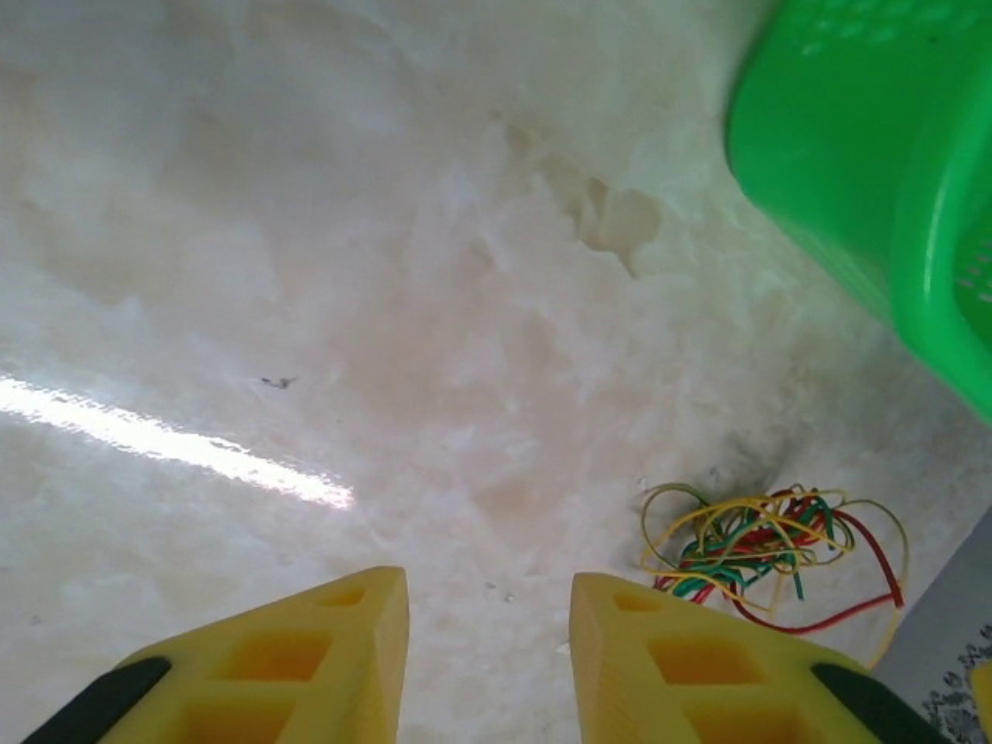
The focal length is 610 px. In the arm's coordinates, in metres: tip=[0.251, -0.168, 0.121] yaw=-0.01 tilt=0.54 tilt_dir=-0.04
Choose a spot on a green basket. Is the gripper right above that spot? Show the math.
Green basket: at (862, 112)
Going straight down, the gripper lands at: (296, 348)
Gap right in the image ≈ 0.141 m
Gap up in the image ≈ 0.062 m
Image right, in the arm's axes = (cos(yaw), sin(yaw)) = (cos(-0.01), sin(-0.01)) = (1.000, -0.010)
Image up, in the arm's axes = (-sin(yaw), cos(yaw)) = (0.010, 1.000)
Move = gap right × image right + gap up × image up = 0.141 × (1.000, -0.010) + 0.062 × (0.010, 1.000) = (0.142, 0.061) m
New position = tip + move = (0.251, -0.168) + (0.142, 0.061) = (0.393, -0.107) m
Distance to move = √(0.142² + 0.061²) = 0.155 m
Lined up (within 0.02 m)? 0.155 ≥ 0.02, so no
